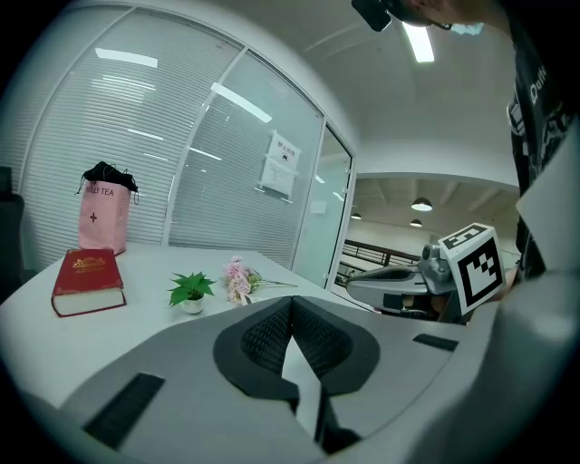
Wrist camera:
Estimate the distance between the camera and point (250, 247). I need it in cm. Digits only.
107.1
How far away from the viewer does point (175, 170) sit (cm)? Digits only.
60.8
Point (337, 208) vs point (304, 227), which is nearer the lens?
point (304, 227)
Would you say point (298, 183) lies more than 65 centimeters from where the camera is? Return a boolean.
true
Straight-line distance, point (250, 247) to point (337, 208) (cm)? Digits only.
159.0
Who's closer to the camera, point (269, 171) or point (198, 281)?
point (198, 281)
